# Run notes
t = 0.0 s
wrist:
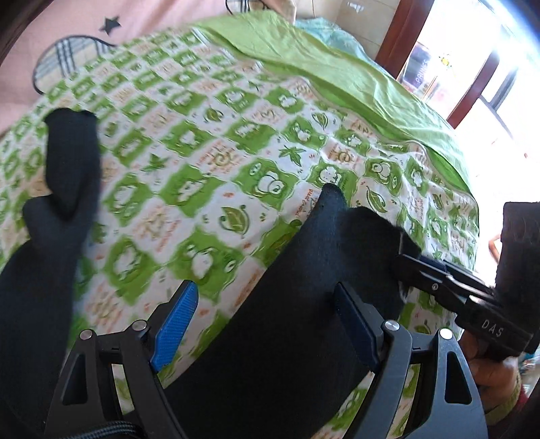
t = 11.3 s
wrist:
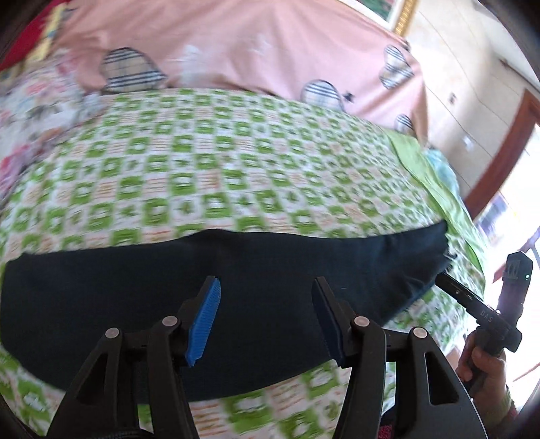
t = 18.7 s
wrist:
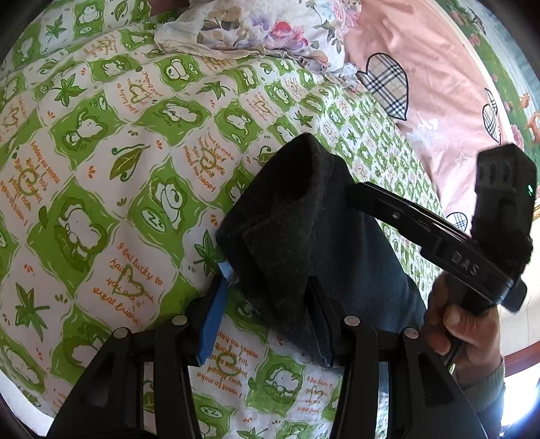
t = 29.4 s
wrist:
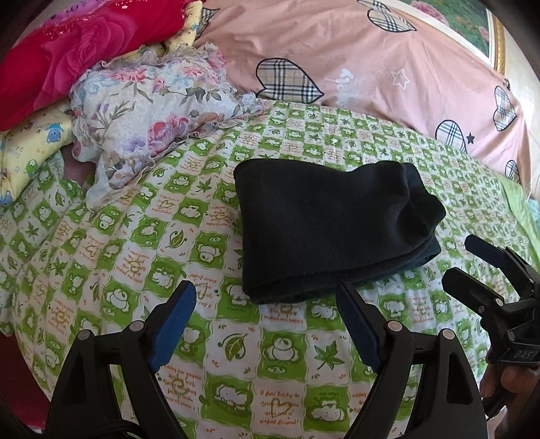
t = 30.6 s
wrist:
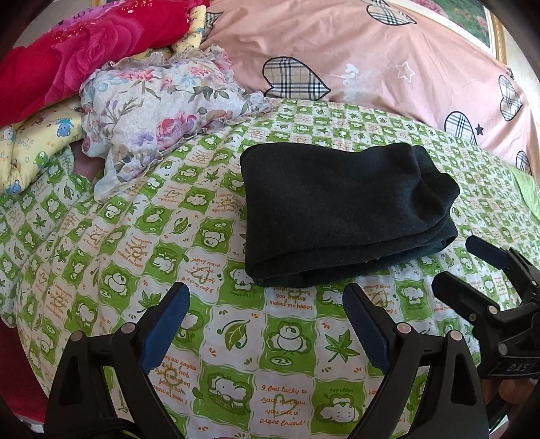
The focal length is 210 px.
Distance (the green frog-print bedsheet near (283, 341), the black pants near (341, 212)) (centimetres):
10.3
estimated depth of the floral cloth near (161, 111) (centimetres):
29.6
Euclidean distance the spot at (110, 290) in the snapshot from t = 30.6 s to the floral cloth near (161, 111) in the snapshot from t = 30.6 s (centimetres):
30.6
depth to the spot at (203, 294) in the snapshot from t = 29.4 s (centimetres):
18.0
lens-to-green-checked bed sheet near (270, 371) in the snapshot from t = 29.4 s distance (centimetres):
13.5
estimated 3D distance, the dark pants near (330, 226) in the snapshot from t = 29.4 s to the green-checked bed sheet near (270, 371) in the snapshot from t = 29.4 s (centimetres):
13.0
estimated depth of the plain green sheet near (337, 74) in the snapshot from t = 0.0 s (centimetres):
28.4
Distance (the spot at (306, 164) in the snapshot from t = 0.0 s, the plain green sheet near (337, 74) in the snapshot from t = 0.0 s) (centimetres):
26.0
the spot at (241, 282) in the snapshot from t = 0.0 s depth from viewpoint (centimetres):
13.1
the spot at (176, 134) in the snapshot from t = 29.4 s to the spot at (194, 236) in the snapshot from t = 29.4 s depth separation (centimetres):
11.1
